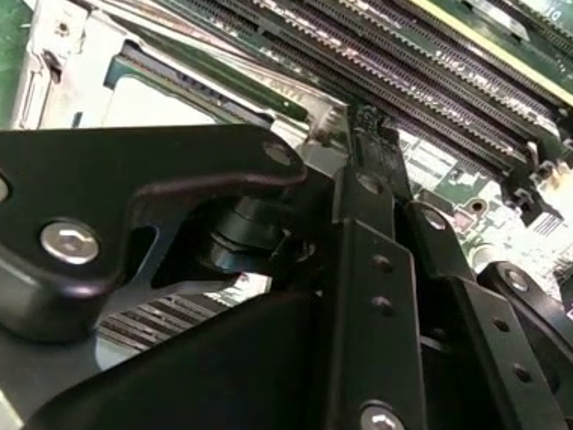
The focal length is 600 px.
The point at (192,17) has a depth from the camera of 15 cm.
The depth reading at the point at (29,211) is 8 cm.
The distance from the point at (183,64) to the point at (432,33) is 6 cm.
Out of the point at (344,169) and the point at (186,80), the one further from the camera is the point at (186,80).
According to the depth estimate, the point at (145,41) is 15 cm from the camera.
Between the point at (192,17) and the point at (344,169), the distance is 5 cm.
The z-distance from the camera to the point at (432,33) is 14 cm.
